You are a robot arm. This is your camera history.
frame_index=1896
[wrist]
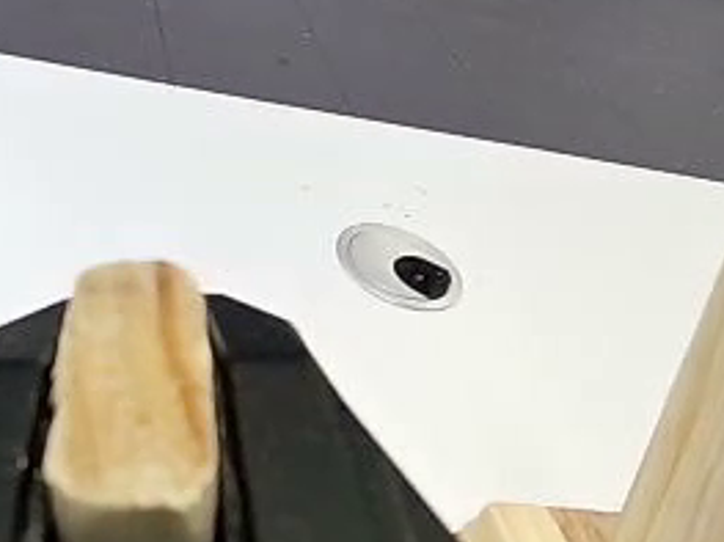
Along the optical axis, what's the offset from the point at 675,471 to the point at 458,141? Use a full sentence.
Relative to the point at 675,471, the point at 458,141 is further back by 327 mm.
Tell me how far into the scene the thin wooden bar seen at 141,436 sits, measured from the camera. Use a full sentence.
The camera's distance to the thin wooden bar seen at 141,436 comes out to 65 mm.
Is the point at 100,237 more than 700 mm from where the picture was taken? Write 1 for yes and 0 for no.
0
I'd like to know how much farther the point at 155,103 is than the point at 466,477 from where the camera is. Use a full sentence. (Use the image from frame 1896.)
The camera's distance to the point at 155,103 is greater than its distance to the point at 466,477 by 124 mm.
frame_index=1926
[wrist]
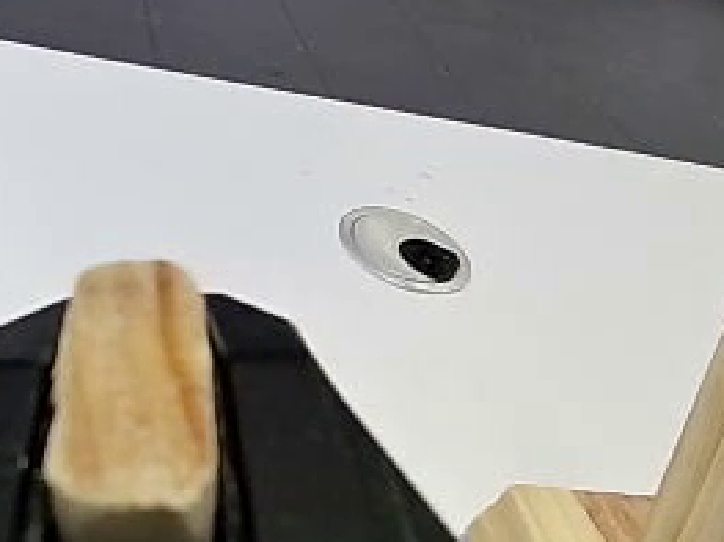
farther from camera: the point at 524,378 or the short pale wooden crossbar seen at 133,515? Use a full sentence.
Measured from the camera, the farther of the point at 524,378 and the short pale wooden crossbar seen at 133,515 is the point at 524,378.
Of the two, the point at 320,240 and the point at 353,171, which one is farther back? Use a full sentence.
Between the point at 320,240 and the point at 353,171, the object deeper in the scene is the point at 353,171.
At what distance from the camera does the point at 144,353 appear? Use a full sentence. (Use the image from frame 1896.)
In camera coordinates, the point at 144,353 has a depth of 75 mm.
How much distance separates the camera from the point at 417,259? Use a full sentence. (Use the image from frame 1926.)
From the lens, the point at 417,259 is about 376 mm away.
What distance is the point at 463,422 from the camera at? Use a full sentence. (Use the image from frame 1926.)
The point at 463,422 is at a depth of 305 mm.
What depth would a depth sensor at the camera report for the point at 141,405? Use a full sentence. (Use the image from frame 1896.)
The image puts the point at 141,405 at a depth of 68 mm.
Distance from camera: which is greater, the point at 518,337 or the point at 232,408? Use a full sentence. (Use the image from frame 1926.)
In terms of distance to the camera, between the point at 518,337 and the point at 232,408 the larger belongs to the point at 518,337.
